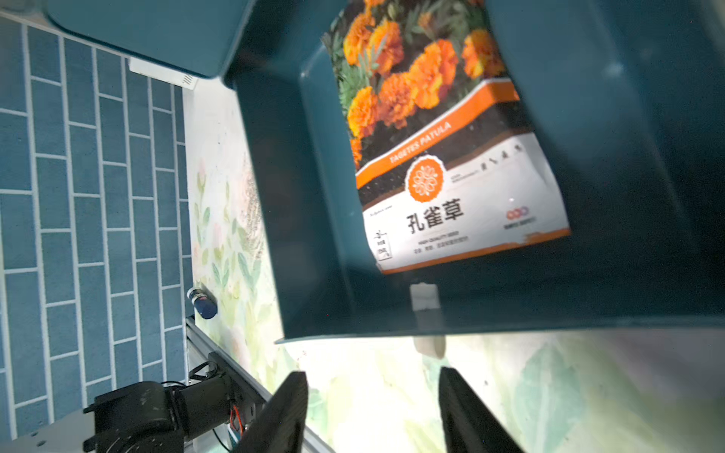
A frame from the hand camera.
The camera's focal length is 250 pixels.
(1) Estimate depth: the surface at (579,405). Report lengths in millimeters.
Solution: 108 millimeters
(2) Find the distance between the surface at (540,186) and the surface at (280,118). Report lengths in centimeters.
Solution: 17.1 centimeters
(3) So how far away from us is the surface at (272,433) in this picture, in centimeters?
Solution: 6.6 centimeters
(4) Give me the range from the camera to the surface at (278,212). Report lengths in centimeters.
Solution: 17.4 centimeters
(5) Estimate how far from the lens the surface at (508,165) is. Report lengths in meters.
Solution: 0.112 meters
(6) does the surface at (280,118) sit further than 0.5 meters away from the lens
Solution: no
